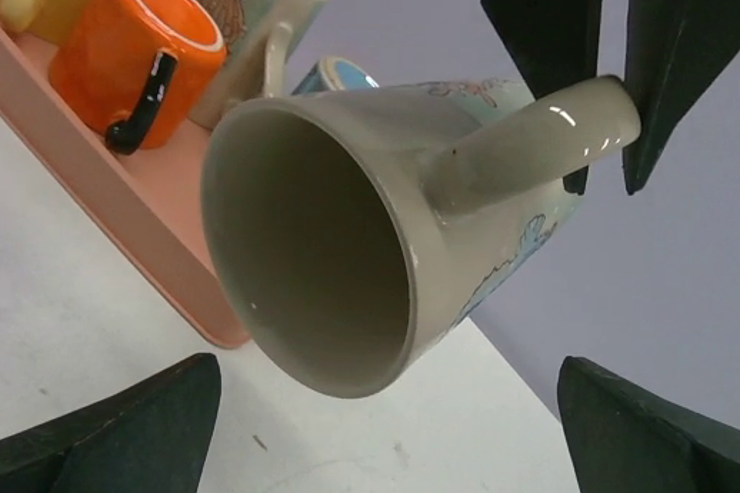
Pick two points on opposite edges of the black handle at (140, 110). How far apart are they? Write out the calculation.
Physical span ≈ 6.8 cm
Opposite edges: (114, 150), (175, 58)
Span in the image = sqrt((175 - 114)^2 + (150 - 58)^2) = 110 px
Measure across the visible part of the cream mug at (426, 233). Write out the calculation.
Physical span ≈ 7.7 cm
Opposite edges: (413, 86), (436, 340)
Span in the image = sqrt((436 - 413)^2 + (340 - 86)^2) = 255 px
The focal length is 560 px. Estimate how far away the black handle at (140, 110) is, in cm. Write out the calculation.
Distance = focal length * physical span / span in the image = 560 * 6.8 / 110 = 34.6 cm
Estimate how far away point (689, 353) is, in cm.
62.1
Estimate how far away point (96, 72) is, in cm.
34.9
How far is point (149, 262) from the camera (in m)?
0.36
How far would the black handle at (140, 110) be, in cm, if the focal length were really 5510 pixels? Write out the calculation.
Distance = focal length * physical span / span in the image = 5510 * 6.8 / 110 = 340.6 cm
